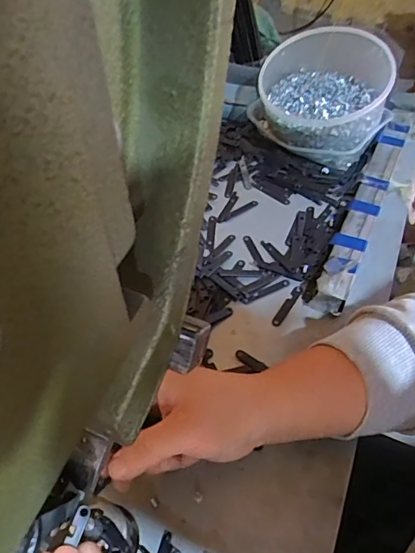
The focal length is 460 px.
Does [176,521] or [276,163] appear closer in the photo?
[176,521]

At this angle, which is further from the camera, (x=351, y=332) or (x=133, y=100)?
(x=351, y=332)

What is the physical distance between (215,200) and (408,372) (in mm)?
296

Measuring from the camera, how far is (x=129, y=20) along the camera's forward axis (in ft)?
0.479

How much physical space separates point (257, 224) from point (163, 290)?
35.5 centimetres

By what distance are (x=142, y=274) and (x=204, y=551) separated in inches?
9.43

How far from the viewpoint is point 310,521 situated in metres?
0.330

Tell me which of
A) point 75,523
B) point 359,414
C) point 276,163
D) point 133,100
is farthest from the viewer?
point 276,163

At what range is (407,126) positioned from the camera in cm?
61.5

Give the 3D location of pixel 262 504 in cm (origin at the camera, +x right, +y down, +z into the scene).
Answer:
(4.0, 16.8, 33.8)

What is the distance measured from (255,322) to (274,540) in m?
0.183

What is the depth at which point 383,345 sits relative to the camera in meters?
0.332

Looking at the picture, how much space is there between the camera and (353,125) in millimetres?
538

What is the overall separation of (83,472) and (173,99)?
180 mm

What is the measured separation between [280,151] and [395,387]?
353mm

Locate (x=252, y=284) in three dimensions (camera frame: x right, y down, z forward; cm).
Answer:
(4.4, 0.8, 46.0)

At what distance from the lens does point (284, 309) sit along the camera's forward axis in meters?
0.446

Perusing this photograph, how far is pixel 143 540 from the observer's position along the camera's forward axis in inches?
12.66

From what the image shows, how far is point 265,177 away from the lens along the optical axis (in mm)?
567

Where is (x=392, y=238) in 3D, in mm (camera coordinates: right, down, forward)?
(198, -40, 510)

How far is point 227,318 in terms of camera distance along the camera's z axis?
43.9cm

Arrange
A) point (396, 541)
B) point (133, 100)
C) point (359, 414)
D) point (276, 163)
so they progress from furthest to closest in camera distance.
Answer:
point (276, 163), point (396, 541), point (359, 414), point (133, 100)

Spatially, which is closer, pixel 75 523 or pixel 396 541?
pixel 75 523
